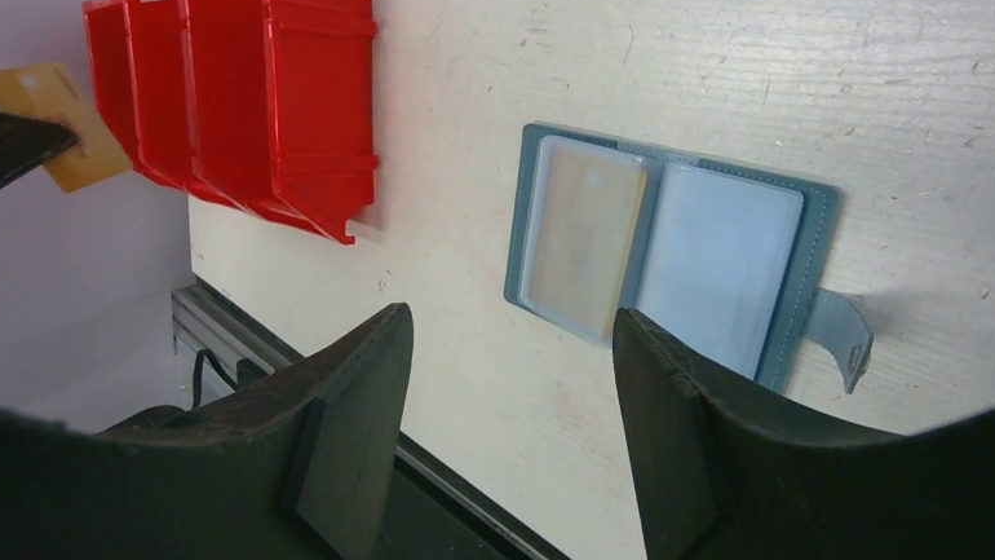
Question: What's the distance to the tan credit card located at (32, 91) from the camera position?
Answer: 14.1in

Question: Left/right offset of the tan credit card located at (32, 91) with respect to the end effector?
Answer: left: 12.3in

